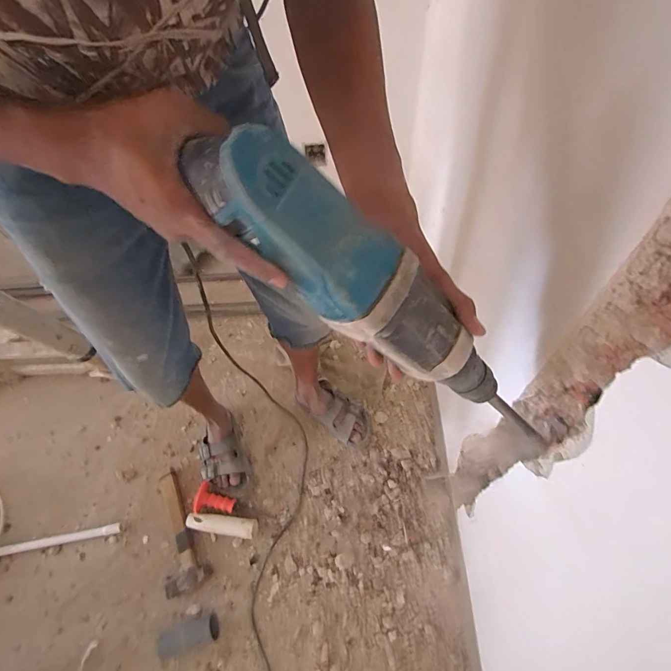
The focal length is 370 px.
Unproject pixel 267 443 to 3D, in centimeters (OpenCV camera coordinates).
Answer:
(-19.6, 30.9, 105.6)

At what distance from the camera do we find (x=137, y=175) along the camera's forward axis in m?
0.241

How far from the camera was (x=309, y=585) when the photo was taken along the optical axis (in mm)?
847

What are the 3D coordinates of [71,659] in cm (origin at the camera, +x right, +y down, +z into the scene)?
(-57.2, 70.1, 77.7)

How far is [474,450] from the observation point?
726 millimetres

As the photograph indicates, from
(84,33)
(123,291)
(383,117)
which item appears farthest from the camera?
(123,291)

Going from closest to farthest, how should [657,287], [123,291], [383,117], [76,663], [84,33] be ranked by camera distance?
[84,33] → [657,287] → [383,117] → [123,291] → [76,663]

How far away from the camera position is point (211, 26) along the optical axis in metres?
0.273

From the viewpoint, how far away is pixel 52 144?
0.778 feet

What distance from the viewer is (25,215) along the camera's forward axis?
419mm

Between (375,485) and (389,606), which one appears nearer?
(389,606)

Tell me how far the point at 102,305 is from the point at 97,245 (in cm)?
8.9

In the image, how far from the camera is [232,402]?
112.7 cm

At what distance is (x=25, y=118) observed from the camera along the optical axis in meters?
0.233

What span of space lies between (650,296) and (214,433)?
932 millimetres

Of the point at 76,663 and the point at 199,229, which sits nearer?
the point at 199,229

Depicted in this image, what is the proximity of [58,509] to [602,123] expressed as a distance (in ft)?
4.365

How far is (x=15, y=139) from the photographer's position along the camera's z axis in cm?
23.4

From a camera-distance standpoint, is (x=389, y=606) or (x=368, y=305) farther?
(x=389, y=606)

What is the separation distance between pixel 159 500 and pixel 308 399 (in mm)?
483

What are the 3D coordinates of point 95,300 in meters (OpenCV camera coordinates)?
(-0.331, -0.048, 0.505)

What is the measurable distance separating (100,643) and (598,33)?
127.6 cm

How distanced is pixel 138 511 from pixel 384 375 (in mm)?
778
